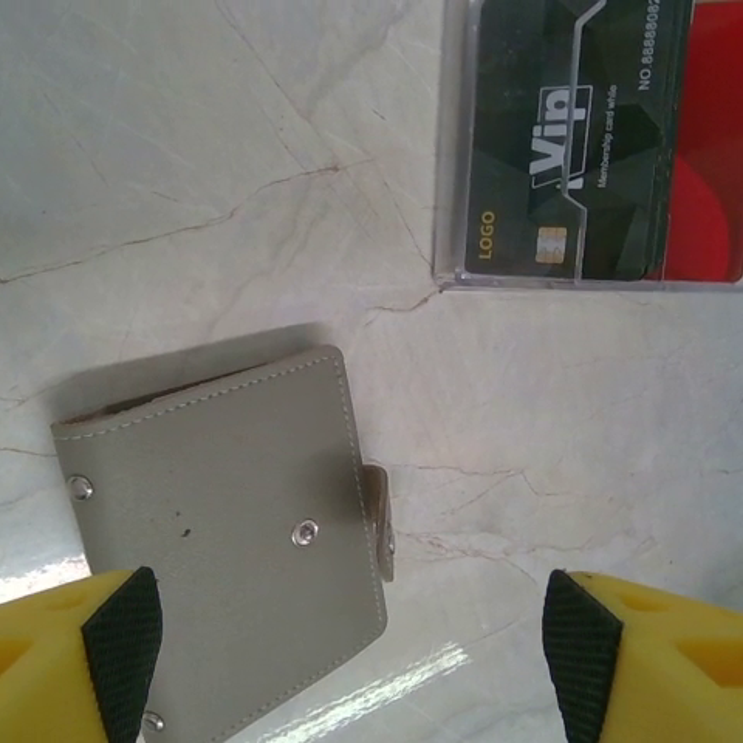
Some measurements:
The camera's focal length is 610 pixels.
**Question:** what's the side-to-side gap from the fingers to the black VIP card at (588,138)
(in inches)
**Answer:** Right 3 in.

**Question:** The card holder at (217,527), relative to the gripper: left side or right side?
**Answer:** Left.

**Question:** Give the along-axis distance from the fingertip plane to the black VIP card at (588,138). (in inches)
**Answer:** 5 in.

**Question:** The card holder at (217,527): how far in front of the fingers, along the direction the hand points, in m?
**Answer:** 0.06 m.

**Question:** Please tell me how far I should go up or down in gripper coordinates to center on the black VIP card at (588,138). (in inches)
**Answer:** Up 2 in.

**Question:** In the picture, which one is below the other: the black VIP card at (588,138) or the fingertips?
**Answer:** The fingertips.

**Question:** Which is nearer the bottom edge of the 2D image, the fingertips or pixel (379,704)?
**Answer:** Pixel (379,704).

